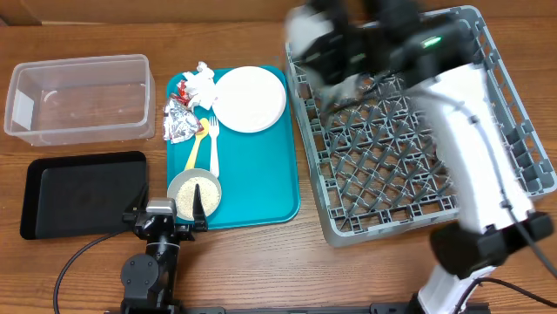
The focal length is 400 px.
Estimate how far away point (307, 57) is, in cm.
63.7
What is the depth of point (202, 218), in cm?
70.6
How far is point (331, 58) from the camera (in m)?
0.558
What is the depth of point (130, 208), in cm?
70.3
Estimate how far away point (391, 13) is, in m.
0.462
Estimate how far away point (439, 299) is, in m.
0.611
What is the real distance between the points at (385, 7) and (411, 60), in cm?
9.2
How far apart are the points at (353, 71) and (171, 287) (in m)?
0.457
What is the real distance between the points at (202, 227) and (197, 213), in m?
0.042
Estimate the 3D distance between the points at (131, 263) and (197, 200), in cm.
16.9
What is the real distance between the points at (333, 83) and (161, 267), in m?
0.378
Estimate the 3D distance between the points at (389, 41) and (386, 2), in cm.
4.9
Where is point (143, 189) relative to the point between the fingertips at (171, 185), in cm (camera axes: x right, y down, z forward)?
-4.8, 0.7, -2.1
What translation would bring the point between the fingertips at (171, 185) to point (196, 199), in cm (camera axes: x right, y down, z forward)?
5.3, 2.3, -3.3
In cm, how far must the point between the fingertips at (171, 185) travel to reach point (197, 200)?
6.9
